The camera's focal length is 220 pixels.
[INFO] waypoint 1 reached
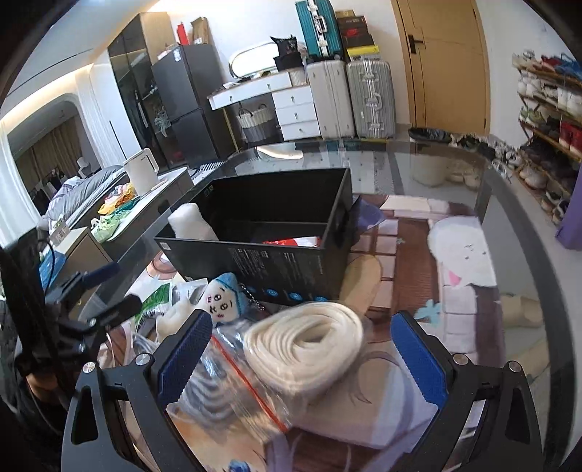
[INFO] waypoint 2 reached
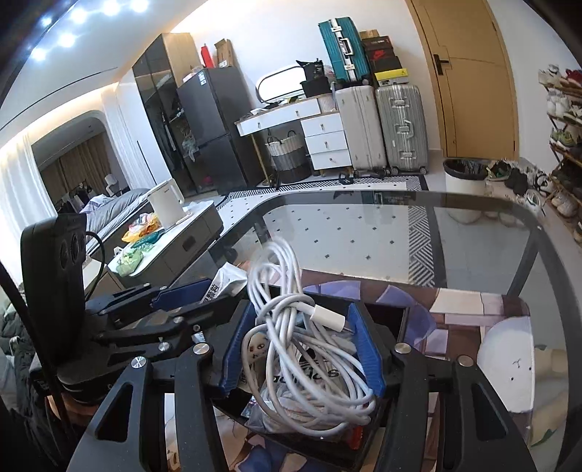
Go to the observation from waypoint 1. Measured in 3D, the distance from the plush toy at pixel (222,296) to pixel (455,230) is 256 millimeters.
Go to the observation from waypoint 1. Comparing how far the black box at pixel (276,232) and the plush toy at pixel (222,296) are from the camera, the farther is the black box.
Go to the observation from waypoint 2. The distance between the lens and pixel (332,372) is 113 millimeters.
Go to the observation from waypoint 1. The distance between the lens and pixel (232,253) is 162 millimeters.
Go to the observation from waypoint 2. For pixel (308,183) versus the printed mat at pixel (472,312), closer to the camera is the printed mat at pixel (472,312).
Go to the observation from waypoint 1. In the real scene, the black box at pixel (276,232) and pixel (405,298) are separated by 167 millimeters, point to point.
